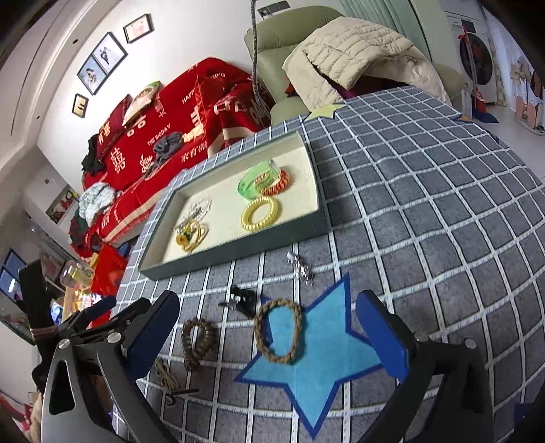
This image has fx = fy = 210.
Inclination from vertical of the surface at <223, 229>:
89°
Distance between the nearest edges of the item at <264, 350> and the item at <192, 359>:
1.9 inches
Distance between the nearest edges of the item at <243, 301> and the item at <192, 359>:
0.9 inches
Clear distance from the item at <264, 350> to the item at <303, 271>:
1.1 inches
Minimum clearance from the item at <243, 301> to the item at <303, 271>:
1.7 inches
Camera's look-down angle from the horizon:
40°
